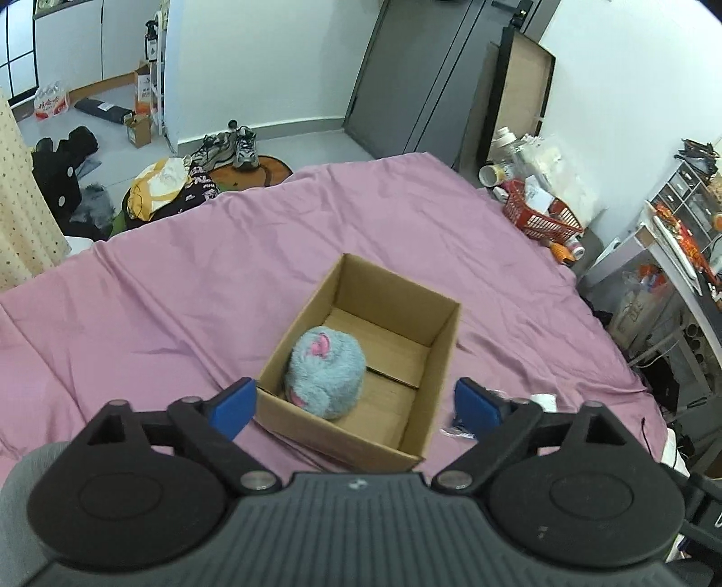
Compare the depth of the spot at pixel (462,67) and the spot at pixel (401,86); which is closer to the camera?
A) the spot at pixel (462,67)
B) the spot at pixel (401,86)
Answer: A
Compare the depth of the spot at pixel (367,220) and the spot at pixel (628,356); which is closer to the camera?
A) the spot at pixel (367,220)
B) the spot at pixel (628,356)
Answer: A
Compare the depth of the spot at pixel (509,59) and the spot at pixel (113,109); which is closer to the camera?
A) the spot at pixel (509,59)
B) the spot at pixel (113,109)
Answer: A
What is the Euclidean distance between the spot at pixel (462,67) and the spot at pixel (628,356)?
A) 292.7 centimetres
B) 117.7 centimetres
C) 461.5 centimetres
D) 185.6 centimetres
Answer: B
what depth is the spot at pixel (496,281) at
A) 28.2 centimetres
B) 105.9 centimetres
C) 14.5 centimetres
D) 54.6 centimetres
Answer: D
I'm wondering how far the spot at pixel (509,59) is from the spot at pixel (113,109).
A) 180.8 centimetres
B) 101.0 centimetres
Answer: A
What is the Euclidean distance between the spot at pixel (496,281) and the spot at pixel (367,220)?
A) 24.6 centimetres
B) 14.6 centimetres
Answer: A
